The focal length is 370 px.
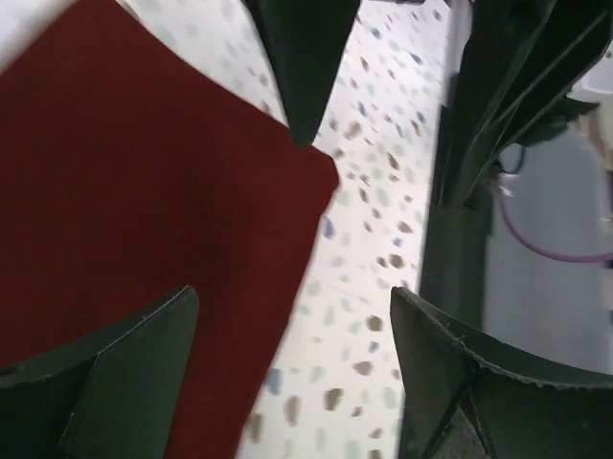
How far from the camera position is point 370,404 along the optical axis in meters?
0.318

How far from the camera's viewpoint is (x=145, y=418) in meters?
0.100

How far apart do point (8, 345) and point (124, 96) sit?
16.4 cm

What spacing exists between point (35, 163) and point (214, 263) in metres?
0.119

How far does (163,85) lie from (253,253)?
0.453 ft

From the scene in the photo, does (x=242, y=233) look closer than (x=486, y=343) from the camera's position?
No

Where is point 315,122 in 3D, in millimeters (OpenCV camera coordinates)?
(2, -58, 198)

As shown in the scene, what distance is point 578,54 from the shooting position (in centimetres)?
12.9

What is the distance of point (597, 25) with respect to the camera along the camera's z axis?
0.122 meters

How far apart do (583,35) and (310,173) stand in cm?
23.4

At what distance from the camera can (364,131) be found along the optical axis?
15.46 inches

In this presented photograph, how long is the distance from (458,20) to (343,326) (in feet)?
1.768

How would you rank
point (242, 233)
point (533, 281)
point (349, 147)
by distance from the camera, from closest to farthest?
1. point (242, 233)
2. point (349, 147)
3. point (533, 281)

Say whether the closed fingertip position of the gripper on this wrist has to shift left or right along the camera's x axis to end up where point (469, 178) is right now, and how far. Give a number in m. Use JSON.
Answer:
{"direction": "right", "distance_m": 0.068}

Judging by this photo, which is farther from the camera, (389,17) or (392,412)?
(389,17)

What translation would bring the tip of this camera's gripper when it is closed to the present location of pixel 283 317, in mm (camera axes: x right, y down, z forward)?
(-15, 41, 137)

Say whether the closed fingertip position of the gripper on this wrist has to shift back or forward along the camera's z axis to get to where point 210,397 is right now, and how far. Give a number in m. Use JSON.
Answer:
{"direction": "forward", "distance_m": 0.092}

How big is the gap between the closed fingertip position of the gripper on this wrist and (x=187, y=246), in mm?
130

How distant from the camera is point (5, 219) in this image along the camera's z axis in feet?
0.646

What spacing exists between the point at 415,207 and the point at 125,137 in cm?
29.4

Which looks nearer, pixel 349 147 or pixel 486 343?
pixel 486 343

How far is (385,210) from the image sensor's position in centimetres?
38.5

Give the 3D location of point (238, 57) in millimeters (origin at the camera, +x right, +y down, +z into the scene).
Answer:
(-63, -150, 318)

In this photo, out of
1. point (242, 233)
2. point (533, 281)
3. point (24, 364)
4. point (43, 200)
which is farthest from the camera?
point (533, 281)

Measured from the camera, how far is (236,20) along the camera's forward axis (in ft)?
1.066

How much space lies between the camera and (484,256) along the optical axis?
0.465 metres

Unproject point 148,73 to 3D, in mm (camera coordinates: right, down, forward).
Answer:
(-116, -113, 262)
